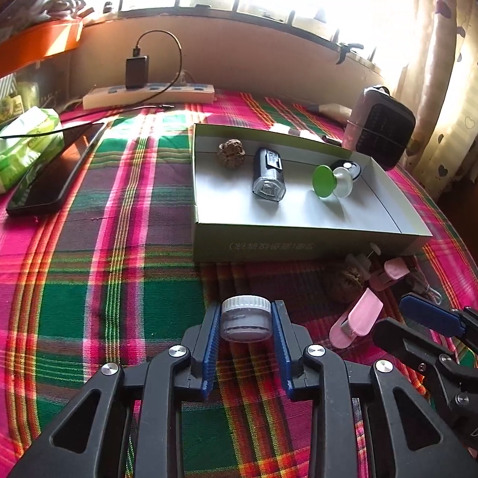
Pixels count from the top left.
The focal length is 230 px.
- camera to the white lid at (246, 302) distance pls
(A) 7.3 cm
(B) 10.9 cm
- (B) 10.9 cm
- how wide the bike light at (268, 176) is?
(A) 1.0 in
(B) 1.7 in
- (A) 1.0 in
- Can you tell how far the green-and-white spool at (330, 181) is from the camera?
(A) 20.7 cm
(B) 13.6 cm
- (A) 20.7 cm
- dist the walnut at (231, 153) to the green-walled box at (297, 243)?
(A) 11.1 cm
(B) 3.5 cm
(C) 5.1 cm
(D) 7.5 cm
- (A) 11.1 cm
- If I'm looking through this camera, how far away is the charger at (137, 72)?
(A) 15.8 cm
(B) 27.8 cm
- (B) 27.8 cm
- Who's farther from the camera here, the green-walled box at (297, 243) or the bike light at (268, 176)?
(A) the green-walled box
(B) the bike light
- (B) the bike light
